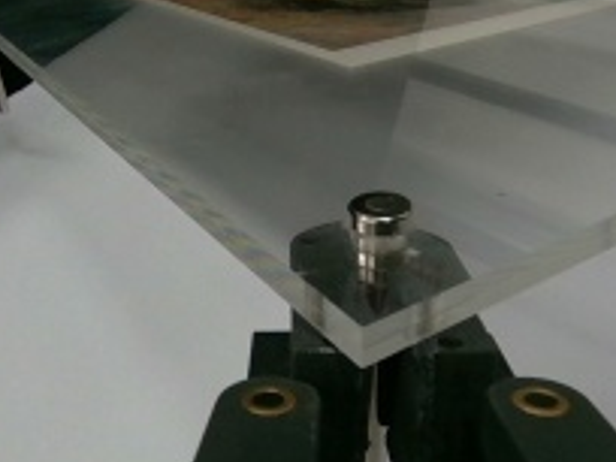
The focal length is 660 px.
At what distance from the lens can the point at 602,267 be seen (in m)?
0.171

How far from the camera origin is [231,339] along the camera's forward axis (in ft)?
0.642

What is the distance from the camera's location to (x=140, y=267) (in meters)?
0.237

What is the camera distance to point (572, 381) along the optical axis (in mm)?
151

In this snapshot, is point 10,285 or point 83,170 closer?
point 10,285

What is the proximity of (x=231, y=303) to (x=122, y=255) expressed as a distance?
6.1cm

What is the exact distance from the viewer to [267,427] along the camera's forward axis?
66mm

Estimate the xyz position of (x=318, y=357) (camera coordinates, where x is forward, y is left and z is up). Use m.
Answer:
(0.078, -0.001, -0.015)

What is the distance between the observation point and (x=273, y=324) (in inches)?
7.64

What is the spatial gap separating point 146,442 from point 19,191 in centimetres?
18.0

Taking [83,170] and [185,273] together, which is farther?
[83,170]

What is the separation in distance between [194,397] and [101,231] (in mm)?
105

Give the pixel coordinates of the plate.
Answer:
(511, 131)

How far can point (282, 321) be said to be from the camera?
19.3cm

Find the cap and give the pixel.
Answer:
(378,212)

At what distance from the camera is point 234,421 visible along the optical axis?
0.220 feet

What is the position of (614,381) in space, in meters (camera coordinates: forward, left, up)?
(0.147, -0.069, -0.034)

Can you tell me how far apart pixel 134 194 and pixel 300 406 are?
8.70 inches

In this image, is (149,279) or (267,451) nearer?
(267,451)
